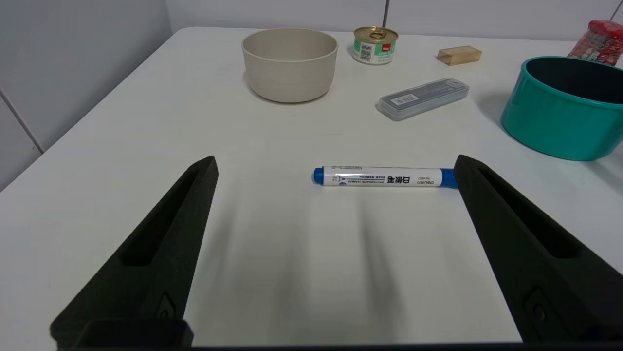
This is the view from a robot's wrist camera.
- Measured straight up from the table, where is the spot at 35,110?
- 2.0 cm.
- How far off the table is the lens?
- 18.0 cm.
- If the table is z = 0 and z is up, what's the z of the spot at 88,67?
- 2.6 cm.
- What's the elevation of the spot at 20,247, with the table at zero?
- 0.0 cm.
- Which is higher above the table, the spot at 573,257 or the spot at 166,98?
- The spot at 573,257.
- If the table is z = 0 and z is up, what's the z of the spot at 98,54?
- 3.1 cm.
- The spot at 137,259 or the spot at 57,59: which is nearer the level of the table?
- The spot at 57,59.
